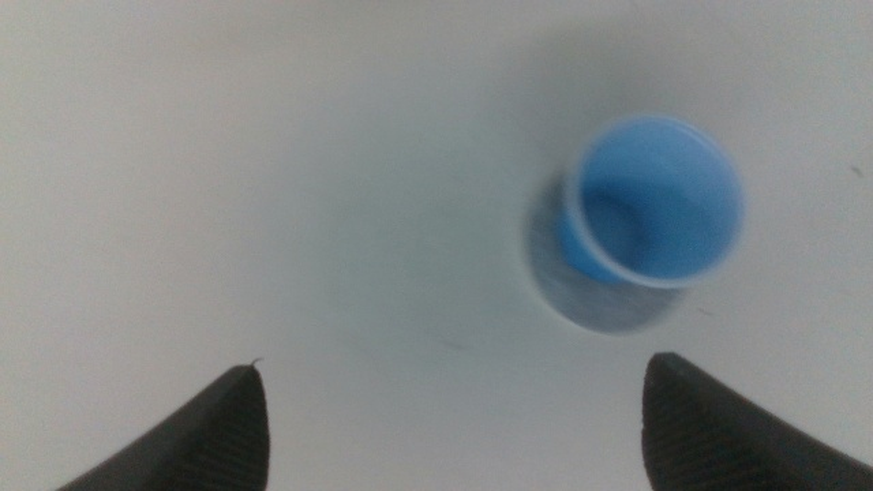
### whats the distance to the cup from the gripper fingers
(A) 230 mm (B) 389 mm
A

